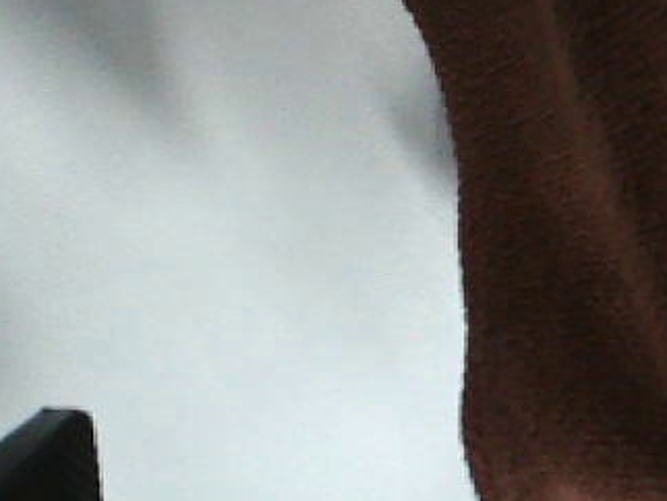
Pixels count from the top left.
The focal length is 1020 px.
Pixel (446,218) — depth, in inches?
8.1 inches
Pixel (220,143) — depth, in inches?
7.8 inches
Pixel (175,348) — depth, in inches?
8.7 inches
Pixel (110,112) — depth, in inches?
7.7 inches
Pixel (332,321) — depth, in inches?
8.6 inches
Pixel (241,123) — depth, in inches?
7.7 inches
